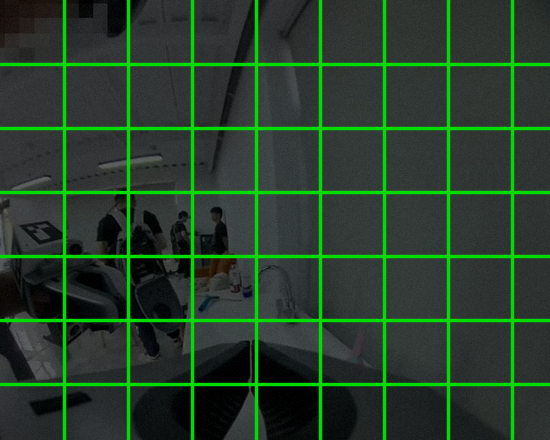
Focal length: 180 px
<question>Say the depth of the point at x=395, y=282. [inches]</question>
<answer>Maybe 20.3 inches.</answer>
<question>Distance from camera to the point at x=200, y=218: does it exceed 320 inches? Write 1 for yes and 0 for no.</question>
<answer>0</answer>
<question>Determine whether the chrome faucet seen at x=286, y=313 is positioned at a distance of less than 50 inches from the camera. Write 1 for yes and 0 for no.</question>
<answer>1</answer>
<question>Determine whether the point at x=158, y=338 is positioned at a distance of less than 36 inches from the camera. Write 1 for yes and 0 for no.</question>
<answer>0</answer>
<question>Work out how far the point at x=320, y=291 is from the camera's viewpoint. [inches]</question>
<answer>Around 35.3 inches.</answer>
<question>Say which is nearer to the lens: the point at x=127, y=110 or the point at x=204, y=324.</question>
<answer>The point at x=204, y=324 is closer to the camera.</answer>
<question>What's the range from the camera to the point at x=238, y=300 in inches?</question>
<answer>It's 37.3 inches away.</answer>
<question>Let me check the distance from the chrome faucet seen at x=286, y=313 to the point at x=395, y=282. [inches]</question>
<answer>The distance is about 16.1 inches.</answer>
